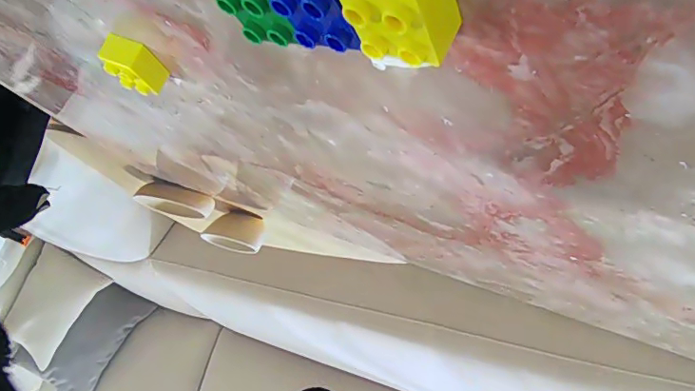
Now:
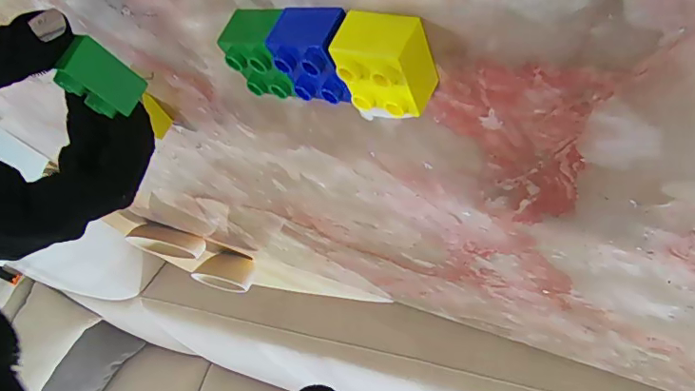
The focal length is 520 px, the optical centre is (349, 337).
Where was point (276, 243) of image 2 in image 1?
[285, 202]
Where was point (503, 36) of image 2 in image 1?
out of view
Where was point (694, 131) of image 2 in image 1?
out of view
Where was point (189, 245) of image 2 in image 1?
[198, 204]
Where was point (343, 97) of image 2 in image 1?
[351, 44]
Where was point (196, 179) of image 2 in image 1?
[200, 135]
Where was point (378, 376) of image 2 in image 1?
[392, 341]
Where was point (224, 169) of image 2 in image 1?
[227, 125]
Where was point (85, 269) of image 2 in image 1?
[94, 230]
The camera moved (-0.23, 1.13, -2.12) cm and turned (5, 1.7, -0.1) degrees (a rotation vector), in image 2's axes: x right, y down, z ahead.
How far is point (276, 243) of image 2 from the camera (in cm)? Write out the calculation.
In image 1: (285, 202)
Lens distortion: small
Corrected for the turn = (285, 202) rotated by (-5, -1.7, 0.1) degrees = (271, 249)
Parallax in y = 249 - 243 = 6 px, too small to triangulate
Depth ~ 59.5 cm
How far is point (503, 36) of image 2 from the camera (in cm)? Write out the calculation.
In image 1: out of view, so can't triangulate
Depth ~ 18.1 cm
